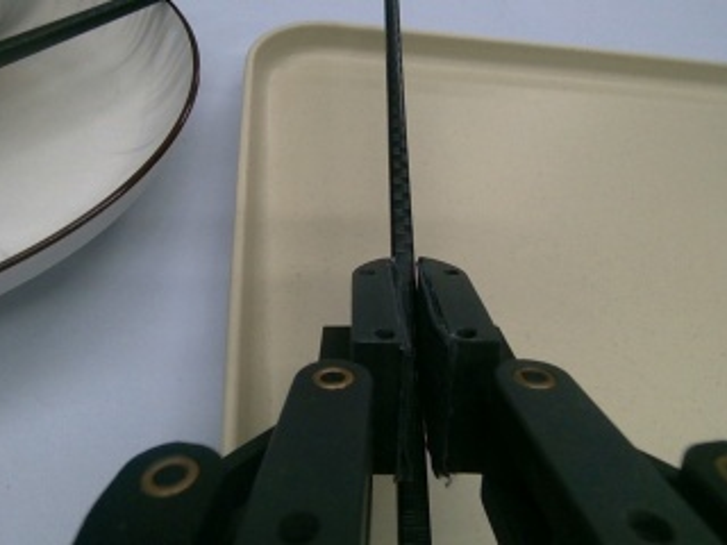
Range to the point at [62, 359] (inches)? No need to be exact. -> 5
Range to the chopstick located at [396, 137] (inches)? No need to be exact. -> 5
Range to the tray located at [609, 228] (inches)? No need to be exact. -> 7
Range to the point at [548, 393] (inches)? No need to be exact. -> 3
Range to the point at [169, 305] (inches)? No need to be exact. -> 5
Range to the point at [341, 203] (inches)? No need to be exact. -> 6
